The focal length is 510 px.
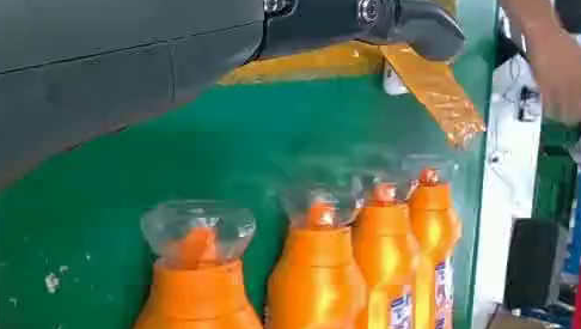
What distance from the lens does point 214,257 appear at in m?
0.267

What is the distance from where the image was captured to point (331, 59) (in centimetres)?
41.9

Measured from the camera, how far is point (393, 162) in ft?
1.788

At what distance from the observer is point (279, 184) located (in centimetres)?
38.3

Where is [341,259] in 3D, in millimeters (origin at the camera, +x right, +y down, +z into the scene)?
(36, 66, 358)

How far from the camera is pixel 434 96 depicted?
45.5 centimetres

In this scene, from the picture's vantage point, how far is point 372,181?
47.1 centimetres

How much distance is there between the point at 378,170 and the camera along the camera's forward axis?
1.689 feet

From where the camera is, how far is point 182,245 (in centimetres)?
26.3

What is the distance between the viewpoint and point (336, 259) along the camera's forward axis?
357mm
